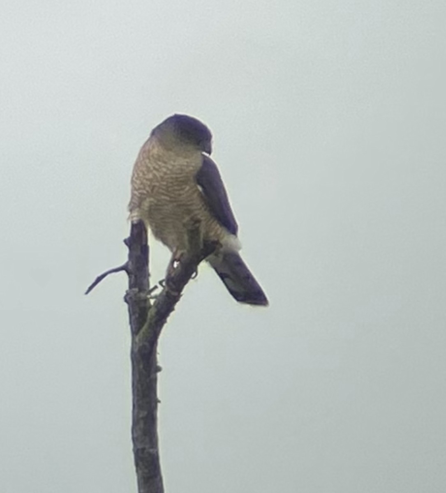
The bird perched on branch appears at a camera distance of 6.0 ft.
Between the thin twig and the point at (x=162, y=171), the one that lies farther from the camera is the point at (x=162, y=171).
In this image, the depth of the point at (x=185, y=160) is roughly 6.0 ft.
